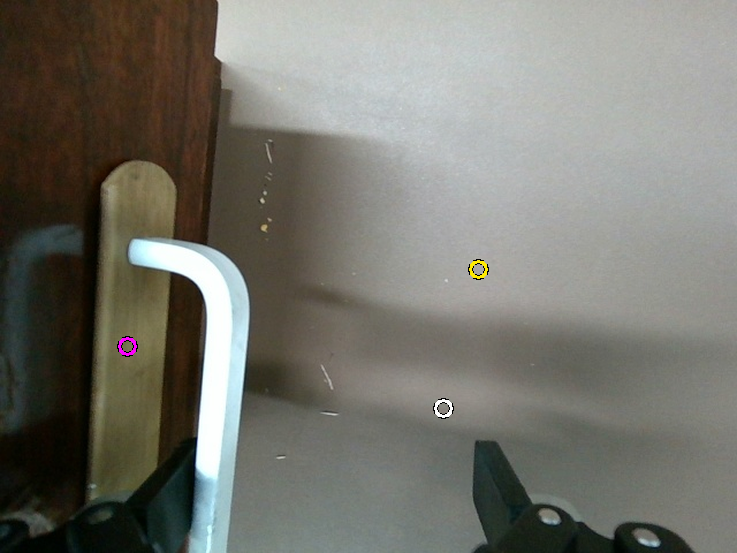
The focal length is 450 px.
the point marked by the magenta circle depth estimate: 145 mm
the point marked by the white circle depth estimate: 268 mm
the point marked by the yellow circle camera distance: 252 mm
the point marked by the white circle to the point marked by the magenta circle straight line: 182 mm
